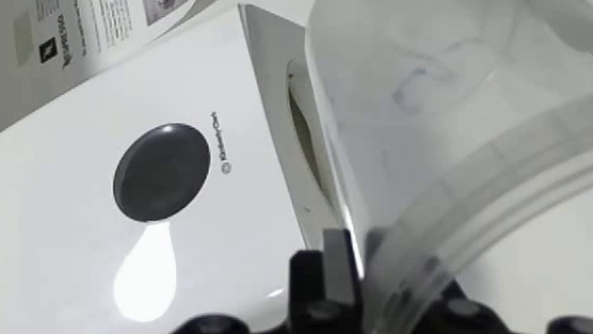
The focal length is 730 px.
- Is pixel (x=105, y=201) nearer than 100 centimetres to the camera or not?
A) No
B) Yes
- B) Yes
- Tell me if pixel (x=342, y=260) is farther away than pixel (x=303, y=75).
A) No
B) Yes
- A) No
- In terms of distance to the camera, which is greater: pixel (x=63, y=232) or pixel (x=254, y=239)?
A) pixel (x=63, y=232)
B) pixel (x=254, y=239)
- A) pixel (x=63, y=232)
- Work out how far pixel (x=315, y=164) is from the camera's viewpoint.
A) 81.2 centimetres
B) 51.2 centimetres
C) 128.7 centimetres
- B) 51.2 centimetres
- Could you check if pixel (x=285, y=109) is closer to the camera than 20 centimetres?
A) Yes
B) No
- B) No
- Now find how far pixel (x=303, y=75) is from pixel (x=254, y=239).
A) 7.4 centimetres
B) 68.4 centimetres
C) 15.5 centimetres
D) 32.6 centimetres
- C) 15.5 centimetres
